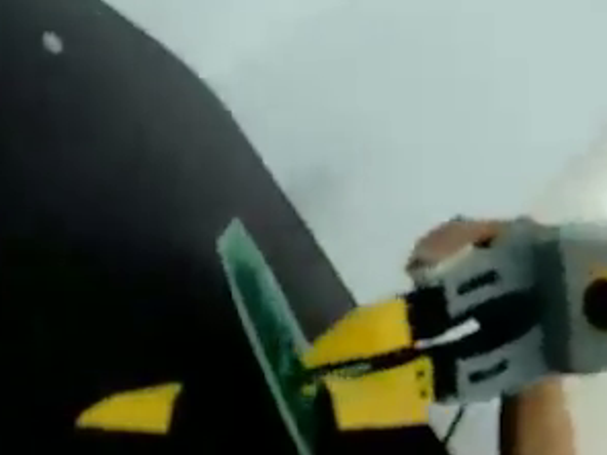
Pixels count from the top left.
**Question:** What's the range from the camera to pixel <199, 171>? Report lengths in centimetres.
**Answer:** 40.2 centimetres

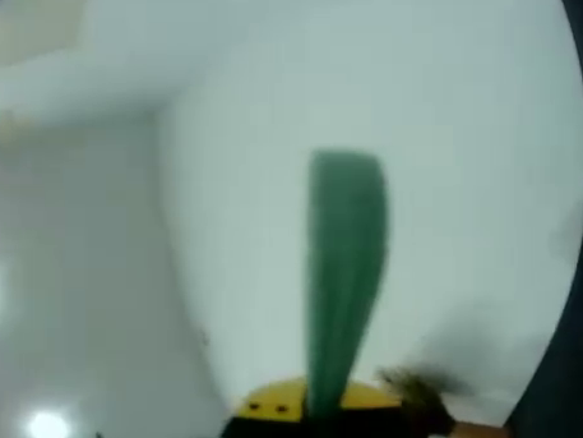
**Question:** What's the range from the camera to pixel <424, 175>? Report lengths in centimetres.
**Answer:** 46.3 centimetres

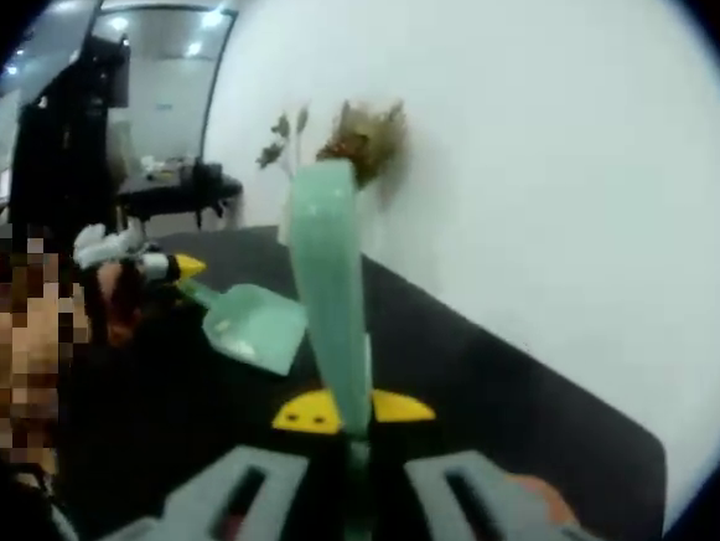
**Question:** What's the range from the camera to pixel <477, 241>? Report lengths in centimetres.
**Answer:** 45.4 centimetres

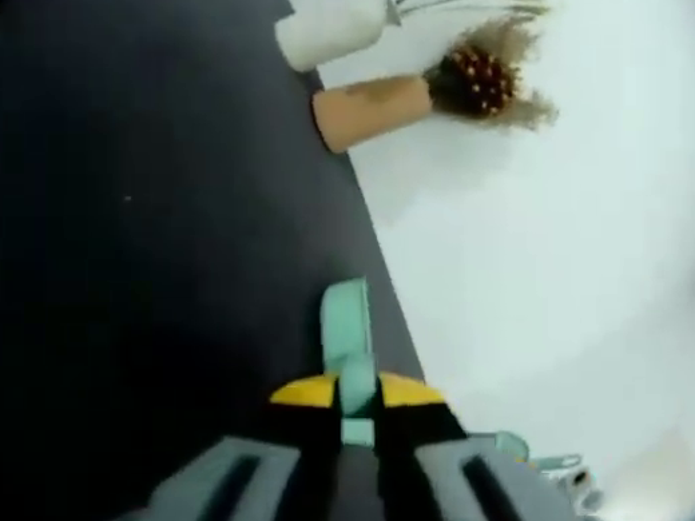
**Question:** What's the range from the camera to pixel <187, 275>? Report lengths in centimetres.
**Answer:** 9.3 centimetres

